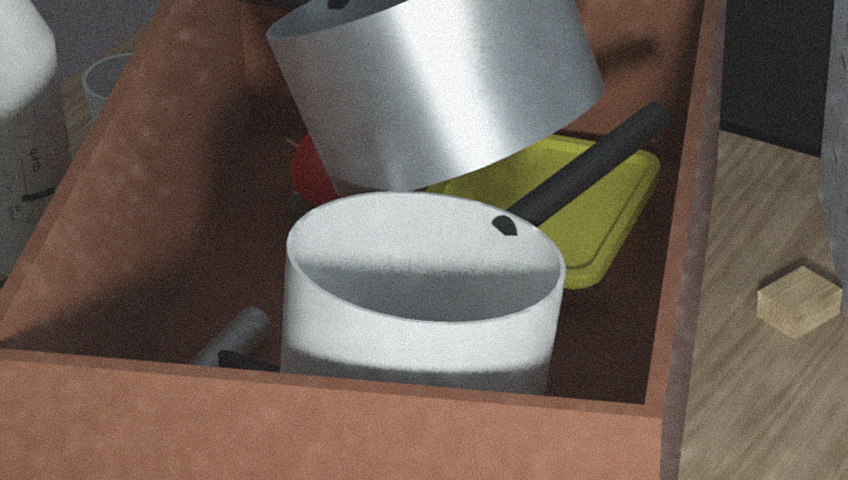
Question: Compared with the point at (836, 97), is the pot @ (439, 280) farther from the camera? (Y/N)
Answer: N

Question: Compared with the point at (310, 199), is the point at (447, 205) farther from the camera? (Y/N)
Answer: N

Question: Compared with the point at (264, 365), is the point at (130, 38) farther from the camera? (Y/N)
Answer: Y

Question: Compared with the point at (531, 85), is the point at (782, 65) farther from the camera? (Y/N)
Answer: Y

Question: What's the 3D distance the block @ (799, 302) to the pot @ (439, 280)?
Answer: 0.32m

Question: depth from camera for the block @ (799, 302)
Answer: 1.63m

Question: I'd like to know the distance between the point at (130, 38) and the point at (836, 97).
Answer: 0.67m

